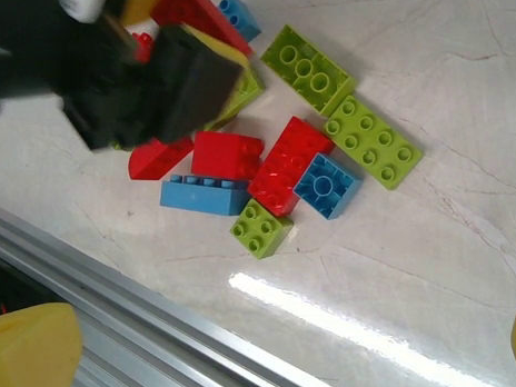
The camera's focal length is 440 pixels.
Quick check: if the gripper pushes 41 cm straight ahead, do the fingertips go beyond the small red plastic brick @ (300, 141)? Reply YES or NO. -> YES
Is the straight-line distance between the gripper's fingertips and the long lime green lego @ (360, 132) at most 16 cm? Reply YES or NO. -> NO
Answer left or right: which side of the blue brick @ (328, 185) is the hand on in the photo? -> left
